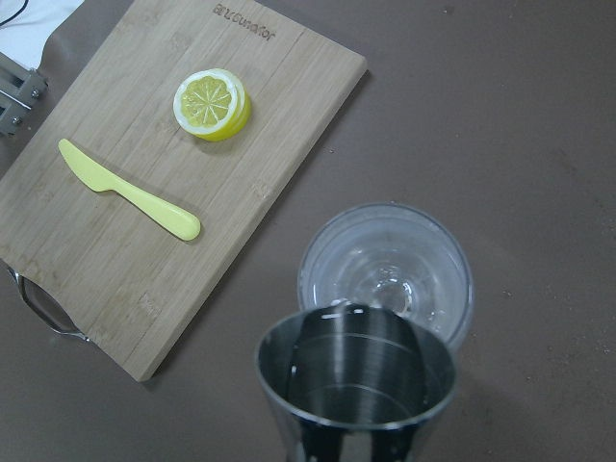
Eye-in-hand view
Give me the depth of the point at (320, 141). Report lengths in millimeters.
391
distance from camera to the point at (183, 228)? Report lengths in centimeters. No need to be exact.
37
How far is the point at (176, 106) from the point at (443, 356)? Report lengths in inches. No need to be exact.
12
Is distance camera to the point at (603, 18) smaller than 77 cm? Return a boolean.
True
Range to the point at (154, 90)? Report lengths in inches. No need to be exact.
16
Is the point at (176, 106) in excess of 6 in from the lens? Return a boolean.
True
